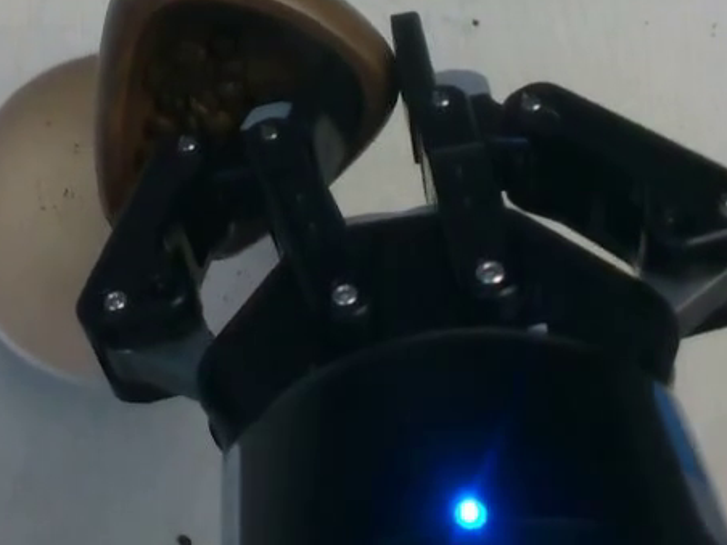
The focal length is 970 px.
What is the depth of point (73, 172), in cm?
38.8
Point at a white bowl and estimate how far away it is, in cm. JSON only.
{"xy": [26, 230], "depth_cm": 38.2}
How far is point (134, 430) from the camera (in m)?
0.405
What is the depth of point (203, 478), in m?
0.410
